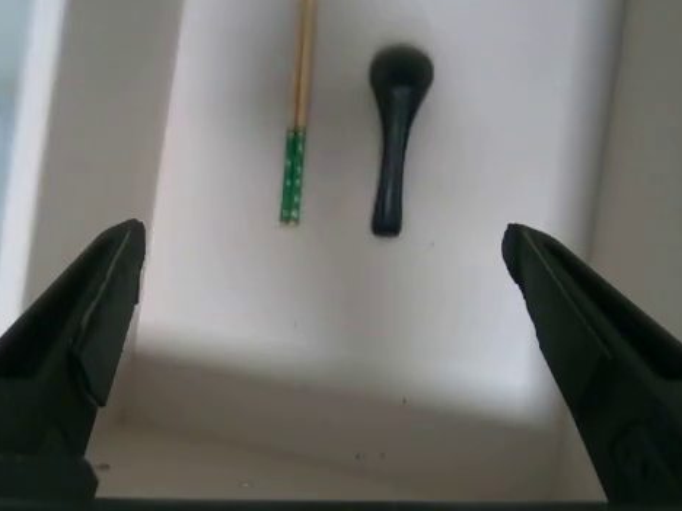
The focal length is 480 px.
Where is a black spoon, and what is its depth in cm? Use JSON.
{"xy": [402, 67], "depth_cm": 35.5}
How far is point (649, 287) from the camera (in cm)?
26.1
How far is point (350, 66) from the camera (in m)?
0.376
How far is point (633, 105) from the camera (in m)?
0.301
